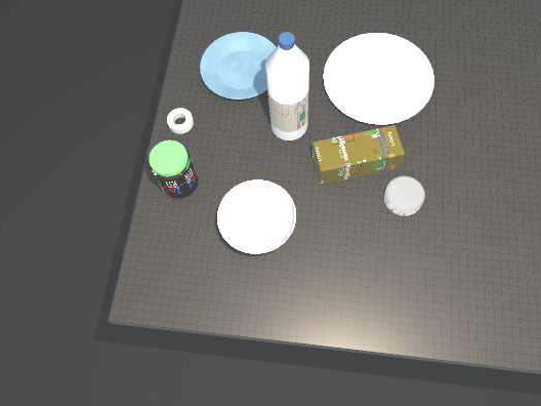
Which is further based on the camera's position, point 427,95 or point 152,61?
point 152,61

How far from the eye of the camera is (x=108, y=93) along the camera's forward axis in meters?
2.36

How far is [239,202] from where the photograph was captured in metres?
1.19

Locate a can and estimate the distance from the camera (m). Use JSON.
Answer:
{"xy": [404, 196], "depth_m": 1.162}

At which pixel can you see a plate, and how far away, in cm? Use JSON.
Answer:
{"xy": [378, 78], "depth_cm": 131.7}

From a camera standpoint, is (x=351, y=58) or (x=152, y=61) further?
(x=152, y=61)

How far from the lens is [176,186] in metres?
1.16

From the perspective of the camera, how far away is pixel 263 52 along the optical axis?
1.36 m

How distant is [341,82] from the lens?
51.74 inches

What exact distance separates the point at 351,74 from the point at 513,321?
0.68 meters

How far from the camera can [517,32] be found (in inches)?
53.32

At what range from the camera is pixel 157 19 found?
2.50 metres

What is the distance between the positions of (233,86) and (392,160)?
0.44m

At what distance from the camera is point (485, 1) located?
1396 millimetres

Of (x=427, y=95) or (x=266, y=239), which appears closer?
(x=266, y=239)

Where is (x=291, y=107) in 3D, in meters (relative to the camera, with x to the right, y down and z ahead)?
(0.045, -0.203, 1.135)

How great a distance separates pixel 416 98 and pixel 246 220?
50.4 centimetres

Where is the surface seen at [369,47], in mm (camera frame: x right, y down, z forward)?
(249, -391, 1346)

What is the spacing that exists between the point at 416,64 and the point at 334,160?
36.6cm
